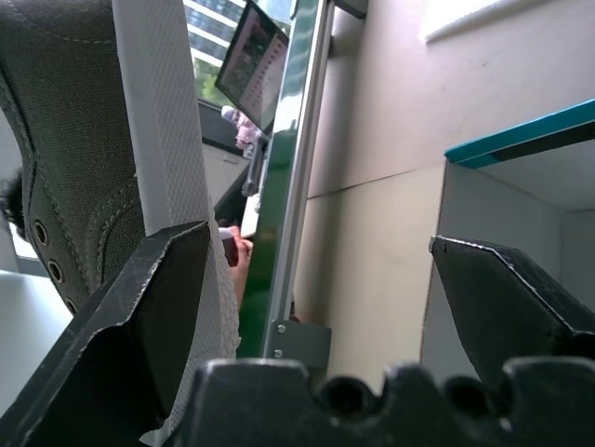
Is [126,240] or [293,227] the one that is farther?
[293,227]

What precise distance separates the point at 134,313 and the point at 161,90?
0.208ft

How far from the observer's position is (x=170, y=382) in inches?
2.78

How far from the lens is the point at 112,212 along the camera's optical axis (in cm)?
11.2

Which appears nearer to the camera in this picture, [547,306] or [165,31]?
[547,306]

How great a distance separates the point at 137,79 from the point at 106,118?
0.018 meters

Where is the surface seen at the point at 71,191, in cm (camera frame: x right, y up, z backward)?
(-6.9, 1.0, -11.3)

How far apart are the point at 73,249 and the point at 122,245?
0.022 metres

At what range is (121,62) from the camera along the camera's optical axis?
0.095m

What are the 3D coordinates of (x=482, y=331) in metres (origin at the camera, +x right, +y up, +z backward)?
(0.042, -0.024, -0.081)

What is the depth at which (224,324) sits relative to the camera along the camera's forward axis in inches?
4.48

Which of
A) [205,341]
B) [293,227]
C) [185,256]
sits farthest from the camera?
[293,227]

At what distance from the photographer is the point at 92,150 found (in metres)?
0.107

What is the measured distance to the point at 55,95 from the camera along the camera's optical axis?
0.350ft

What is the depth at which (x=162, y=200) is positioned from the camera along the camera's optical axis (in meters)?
0.100

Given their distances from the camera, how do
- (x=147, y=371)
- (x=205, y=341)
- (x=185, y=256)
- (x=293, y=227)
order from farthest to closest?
(x=293, y=227) → (x=205, y=341) → (x=185, y=256) → (x=147, y=371)

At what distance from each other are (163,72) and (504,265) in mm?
94

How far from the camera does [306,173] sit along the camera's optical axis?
0.450 metres

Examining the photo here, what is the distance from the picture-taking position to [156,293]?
0.066m

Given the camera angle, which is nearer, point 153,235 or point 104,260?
point 153,235

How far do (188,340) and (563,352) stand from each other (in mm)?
72

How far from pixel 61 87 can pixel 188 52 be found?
39 mm

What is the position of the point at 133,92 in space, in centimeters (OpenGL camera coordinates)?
(-4.2, 3.5, -9.7)
